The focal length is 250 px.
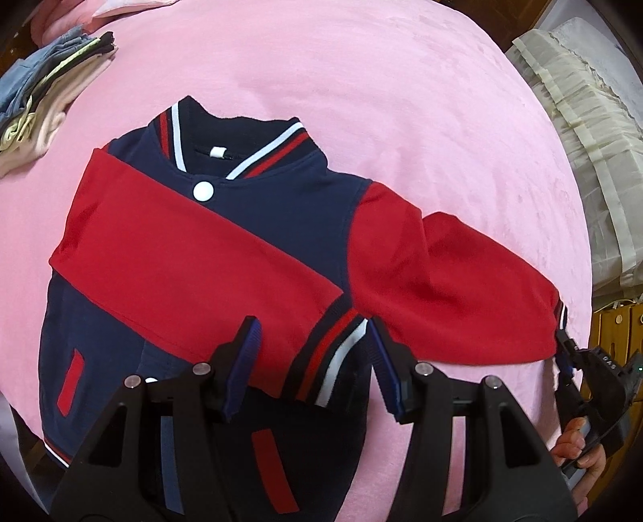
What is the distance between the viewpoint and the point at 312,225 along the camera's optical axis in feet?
0.604

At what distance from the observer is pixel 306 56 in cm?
27.4

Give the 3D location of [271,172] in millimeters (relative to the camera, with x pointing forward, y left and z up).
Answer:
(195, 35, 69)

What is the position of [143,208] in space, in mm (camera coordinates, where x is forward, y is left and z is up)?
(177, 151, 42)

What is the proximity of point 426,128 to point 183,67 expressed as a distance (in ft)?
1.175

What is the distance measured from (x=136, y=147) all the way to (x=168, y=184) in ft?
0.247

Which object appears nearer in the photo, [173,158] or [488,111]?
[173,158]

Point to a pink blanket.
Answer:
[361,79]

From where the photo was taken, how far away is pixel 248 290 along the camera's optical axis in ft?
0.540

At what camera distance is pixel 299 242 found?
7.04 inches

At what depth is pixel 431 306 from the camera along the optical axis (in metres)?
0.177

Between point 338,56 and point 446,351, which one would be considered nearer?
point 446,351

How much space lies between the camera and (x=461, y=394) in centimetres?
6.6

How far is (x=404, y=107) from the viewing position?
0.263m

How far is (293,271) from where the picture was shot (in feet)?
0.558

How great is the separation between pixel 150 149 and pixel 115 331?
0.173m

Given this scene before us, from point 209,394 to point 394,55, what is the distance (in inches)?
19.41

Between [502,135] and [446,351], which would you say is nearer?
[446,351]

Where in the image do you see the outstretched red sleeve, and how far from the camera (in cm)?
[449,282], 17.9 cm
